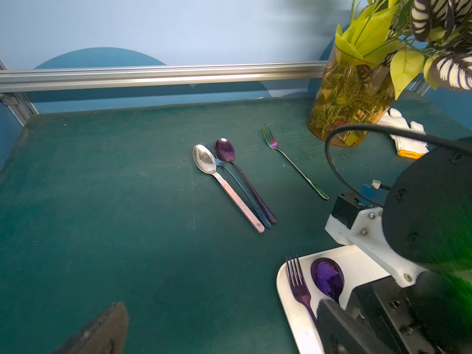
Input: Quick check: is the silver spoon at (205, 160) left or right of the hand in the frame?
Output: left
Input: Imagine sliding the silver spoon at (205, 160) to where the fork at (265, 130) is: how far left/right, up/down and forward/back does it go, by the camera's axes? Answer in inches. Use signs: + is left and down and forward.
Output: [-5.5, -3.2, 3.8]
